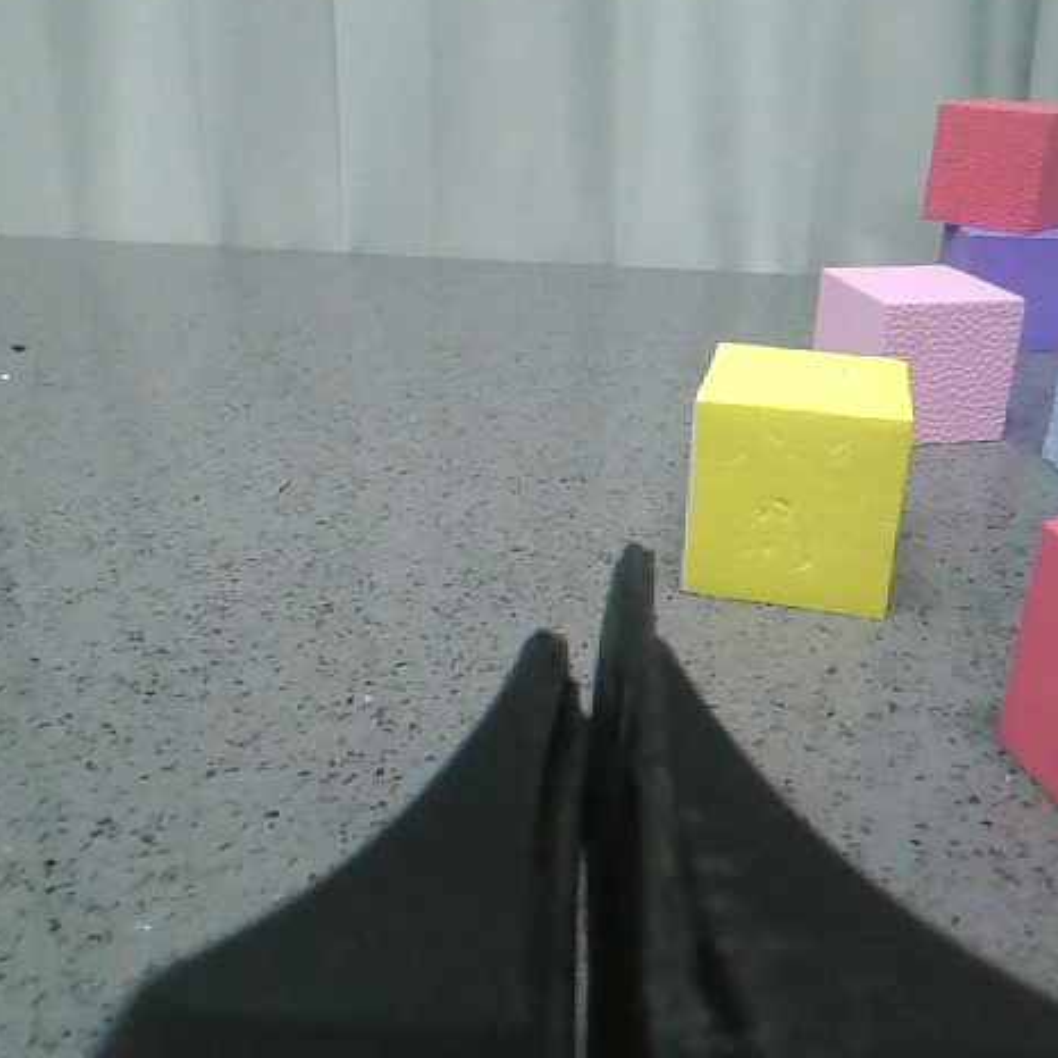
Give your best guess for how wide the yellow cube is. Answer in centimetres. Number only.
5.8

